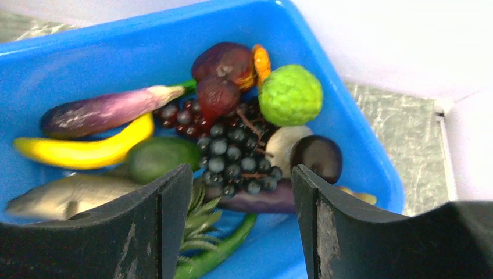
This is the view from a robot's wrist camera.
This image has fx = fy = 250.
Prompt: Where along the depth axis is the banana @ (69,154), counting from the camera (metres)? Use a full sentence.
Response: The range from the camera to the banana @ (69,154) is 0.291 metres.

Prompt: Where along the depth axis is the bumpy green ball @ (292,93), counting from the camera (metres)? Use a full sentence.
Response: The range from the camera to the bumpy green ball @ (292,93) is 0.271 metres.

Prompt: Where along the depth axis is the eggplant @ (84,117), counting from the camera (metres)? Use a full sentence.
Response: The range from the camera to the eggplant @ (84,117) is 0.290 metres.

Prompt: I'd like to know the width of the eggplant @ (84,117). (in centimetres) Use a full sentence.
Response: The eggplant @ (84,117) measures 3.8 centimetres across.

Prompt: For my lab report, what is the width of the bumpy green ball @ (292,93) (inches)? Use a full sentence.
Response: A gripper closing on the bumpy green ball @ (292,93) needs an opening of about 2.8 inches.

